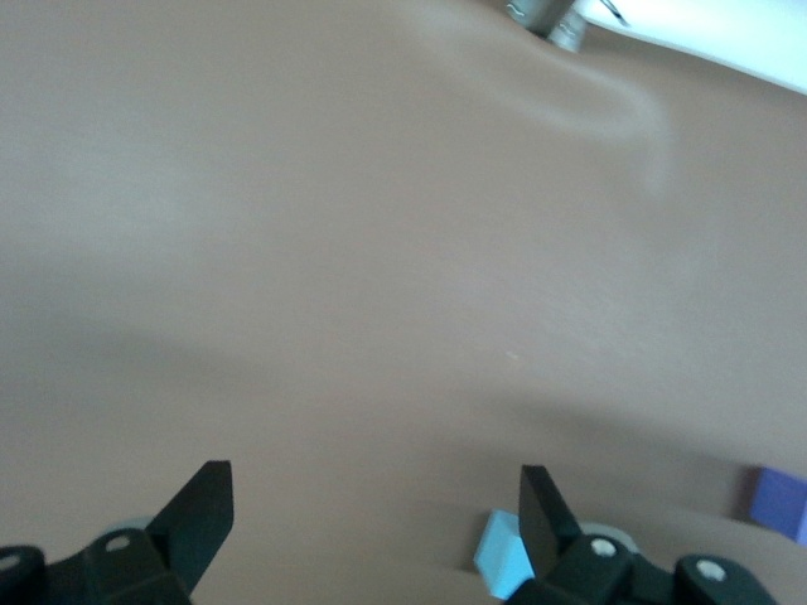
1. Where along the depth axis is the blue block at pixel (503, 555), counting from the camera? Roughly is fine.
around 0.45m
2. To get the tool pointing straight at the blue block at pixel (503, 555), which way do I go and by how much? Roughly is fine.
right 0.10m and down 0.19m
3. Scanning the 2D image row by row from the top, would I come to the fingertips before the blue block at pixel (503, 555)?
yes
